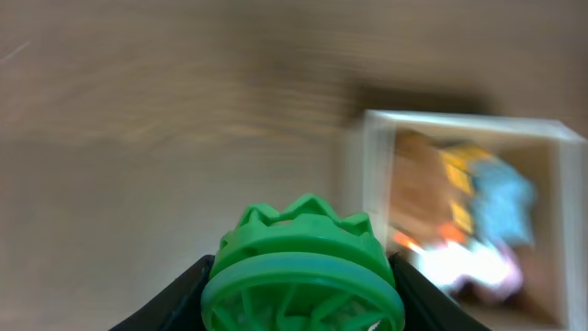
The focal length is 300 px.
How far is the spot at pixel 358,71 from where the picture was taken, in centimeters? 35.2
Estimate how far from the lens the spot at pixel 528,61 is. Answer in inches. 15.0
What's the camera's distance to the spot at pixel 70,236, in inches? 12.0
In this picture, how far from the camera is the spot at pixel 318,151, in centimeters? 34.1
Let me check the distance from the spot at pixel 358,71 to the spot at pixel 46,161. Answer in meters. 0.352
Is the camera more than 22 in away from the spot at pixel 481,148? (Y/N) N
